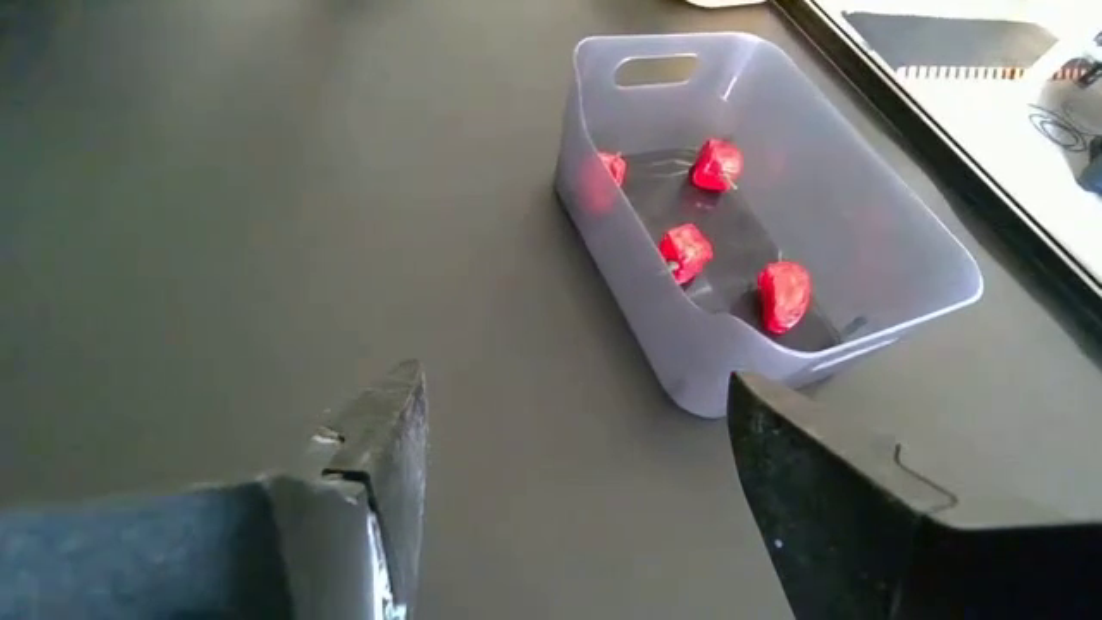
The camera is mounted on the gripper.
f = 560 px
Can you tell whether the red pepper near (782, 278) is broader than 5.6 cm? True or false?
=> false
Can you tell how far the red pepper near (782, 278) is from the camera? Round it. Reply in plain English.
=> 31 cm, roughly.
